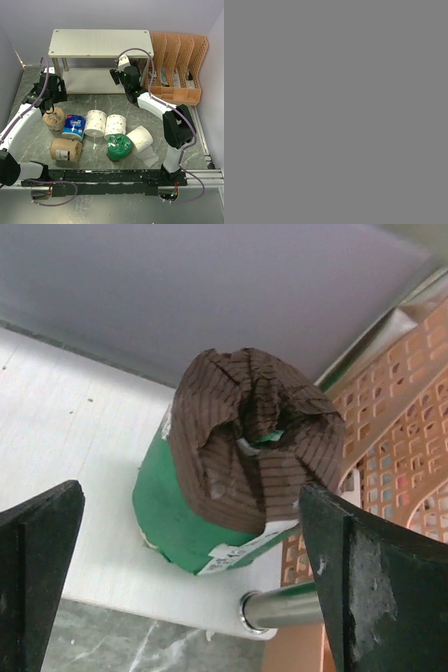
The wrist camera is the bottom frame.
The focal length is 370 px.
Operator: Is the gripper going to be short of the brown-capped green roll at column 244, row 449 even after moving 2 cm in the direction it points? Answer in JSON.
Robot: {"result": true}
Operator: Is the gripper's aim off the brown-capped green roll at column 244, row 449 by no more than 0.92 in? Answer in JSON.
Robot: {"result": false}
